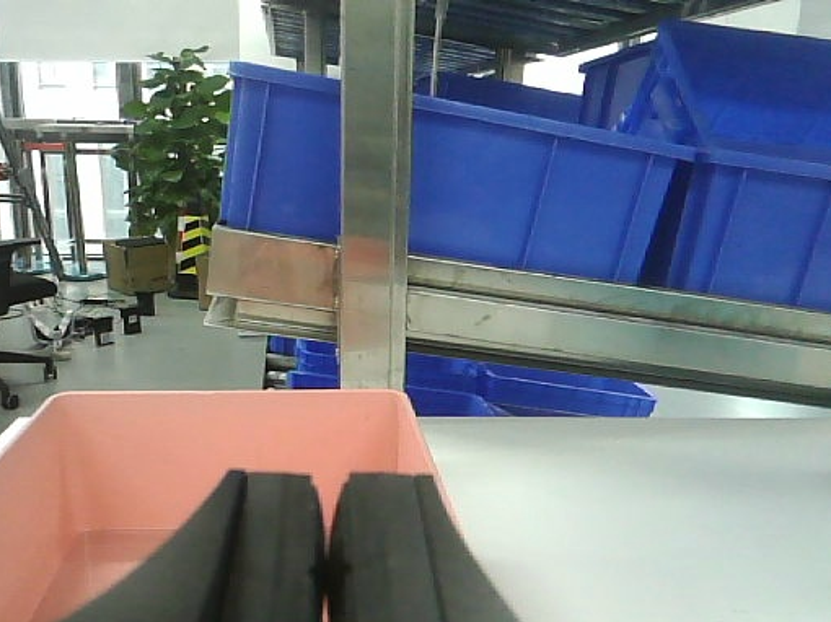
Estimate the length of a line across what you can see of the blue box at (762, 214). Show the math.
Physical size ≈ 14.7 cm
Endpoints: (760, 299), (765, 154)
Apparent size = √((765 − 760)² + (299 − 154)²) = 145 px
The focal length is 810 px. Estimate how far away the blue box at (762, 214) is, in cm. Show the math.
Distance = focal length × physical size ÷ apparent size = 810 × 14.7 ÷ 145 = 82.1 cm
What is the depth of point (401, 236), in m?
0.667
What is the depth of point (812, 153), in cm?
106.8
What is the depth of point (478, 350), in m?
0.843
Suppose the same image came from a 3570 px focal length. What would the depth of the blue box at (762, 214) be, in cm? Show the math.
Distance = focal length × physical size ÷ apparent size = 3570 × 14.7 ÷ 145 = 361.9 cm
